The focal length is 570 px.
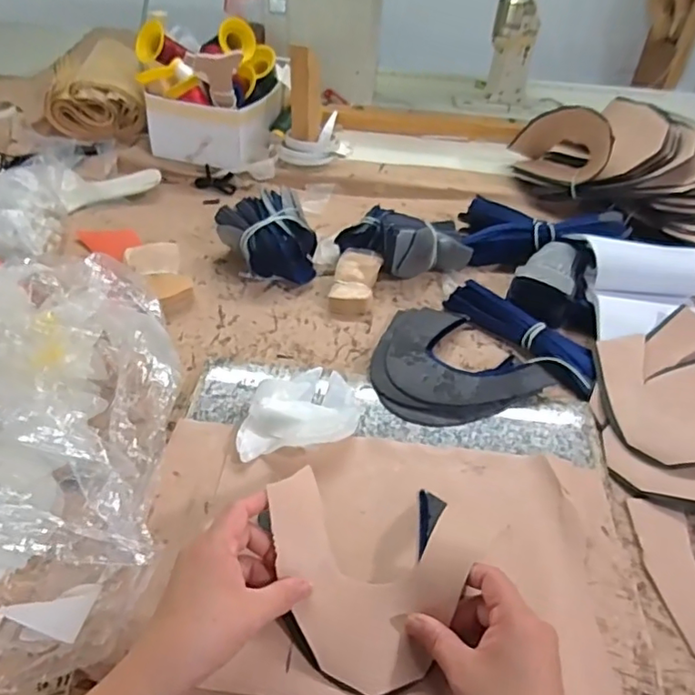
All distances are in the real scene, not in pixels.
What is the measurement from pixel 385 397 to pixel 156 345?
0.226 m

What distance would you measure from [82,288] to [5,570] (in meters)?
0.266

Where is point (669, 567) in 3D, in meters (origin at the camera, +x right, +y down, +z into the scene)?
(0.270, 0.184, 0.474)

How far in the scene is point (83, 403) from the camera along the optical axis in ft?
1.685

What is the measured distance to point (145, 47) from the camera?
0.879 metres

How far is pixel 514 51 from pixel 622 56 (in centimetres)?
151.0

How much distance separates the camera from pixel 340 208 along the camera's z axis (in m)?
0.856

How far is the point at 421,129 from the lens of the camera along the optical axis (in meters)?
1.015

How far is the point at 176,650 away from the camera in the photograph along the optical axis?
329 millimetres

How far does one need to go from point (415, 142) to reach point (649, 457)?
674 mm

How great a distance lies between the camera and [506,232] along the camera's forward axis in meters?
0.760

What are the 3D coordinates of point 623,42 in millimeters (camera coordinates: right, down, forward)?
(1051, -1162, 2155)

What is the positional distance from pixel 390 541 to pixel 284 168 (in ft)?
2.038

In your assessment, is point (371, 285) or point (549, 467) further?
point (371, 285)

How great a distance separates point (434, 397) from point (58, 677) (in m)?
0.373

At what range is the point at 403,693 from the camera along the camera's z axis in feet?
1.241

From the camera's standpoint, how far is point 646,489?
0.516 m

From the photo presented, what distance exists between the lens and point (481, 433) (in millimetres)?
544

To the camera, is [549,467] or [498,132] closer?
[549,467]

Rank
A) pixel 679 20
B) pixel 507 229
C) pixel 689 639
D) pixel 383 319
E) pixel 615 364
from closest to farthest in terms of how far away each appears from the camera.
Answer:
pixel 689 639, pixel 615 364, pixel 383 319, pixel 507 229, pixel 679 20

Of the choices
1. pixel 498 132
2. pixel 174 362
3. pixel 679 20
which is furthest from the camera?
pixel 679 20

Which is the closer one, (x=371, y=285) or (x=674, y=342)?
(x=674, y=342)

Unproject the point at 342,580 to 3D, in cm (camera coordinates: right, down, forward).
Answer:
(-0.4, 17.0, 41.2)
